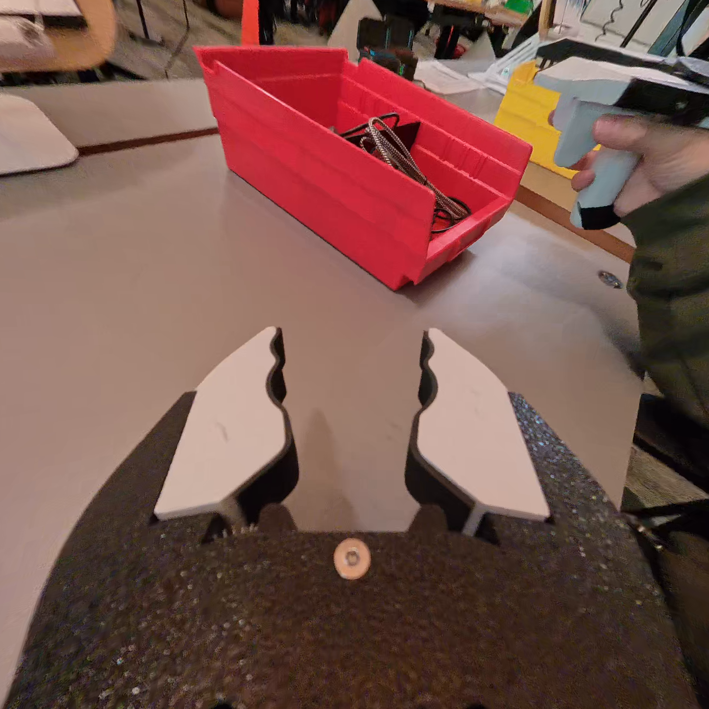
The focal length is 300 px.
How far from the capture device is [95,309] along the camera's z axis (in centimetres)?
21.8

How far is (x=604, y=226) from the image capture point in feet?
0.962

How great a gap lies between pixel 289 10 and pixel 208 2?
117.3cm

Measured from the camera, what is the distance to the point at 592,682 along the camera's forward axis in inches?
1.48

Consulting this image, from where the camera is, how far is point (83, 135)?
0.338m

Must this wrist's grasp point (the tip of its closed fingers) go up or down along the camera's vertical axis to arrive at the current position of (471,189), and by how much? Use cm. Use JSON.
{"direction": "up", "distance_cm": 19.5}

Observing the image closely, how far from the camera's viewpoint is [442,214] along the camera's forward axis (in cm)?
37.4

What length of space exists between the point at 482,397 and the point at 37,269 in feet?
1.053

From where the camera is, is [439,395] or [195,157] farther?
[195,157]

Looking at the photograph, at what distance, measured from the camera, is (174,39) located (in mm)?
2627

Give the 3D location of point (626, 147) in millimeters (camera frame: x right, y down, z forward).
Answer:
(205, -156, 224)

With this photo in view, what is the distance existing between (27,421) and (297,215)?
275 millimetres

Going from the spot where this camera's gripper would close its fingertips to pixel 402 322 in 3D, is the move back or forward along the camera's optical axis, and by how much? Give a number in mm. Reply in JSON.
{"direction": "forward", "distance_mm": 133}

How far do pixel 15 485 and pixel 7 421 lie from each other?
0.039 metres

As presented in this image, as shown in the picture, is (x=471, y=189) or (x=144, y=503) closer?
(x=144, y=503)

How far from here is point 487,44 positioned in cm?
302.2

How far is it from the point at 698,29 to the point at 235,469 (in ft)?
22.167

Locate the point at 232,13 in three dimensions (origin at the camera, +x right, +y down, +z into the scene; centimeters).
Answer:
(-138.5, -386.2, 336.5)

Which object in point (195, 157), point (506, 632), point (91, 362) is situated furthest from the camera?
point (195, 157)

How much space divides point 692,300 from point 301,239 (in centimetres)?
34.9

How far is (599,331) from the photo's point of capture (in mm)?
331

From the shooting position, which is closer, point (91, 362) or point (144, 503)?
point (144, 503)

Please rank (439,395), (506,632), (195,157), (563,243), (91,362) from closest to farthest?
(506,632) < (439,395) < (91,362) < (195,157) < (563,243)

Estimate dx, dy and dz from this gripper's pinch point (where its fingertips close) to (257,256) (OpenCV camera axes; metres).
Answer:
(-0.093, -0.083, 0.142)

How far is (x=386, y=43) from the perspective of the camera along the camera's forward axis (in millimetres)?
598

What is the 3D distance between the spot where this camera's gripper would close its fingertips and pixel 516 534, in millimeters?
102

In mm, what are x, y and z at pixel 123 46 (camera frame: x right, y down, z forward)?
(-1768, -2363, 2281)
